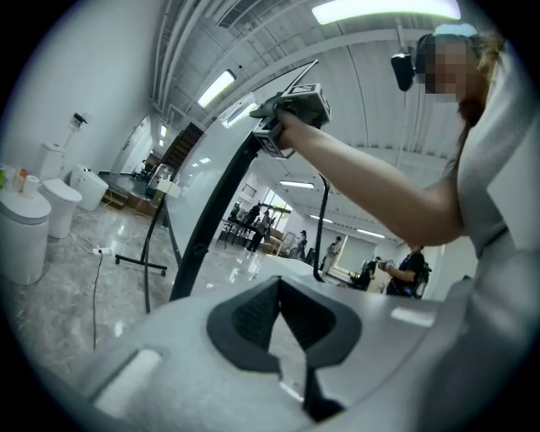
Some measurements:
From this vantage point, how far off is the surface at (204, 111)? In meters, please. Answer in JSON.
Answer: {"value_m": 2.25}
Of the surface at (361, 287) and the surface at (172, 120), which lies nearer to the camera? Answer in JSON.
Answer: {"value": "surface at (172, 120)"}
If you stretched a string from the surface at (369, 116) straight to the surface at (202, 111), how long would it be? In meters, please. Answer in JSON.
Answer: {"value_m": 3.31}
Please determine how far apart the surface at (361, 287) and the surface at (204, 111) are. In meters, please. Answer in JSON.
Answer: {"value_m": 7.54}
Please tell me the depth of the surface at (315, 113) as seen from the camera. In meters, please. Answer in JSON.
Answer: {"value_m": 0.21}
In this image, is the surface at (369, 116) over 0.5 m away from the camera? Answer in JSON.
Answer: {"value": true}
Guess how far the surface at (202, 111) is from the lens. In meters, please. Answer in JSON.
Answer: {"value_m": 2.26}
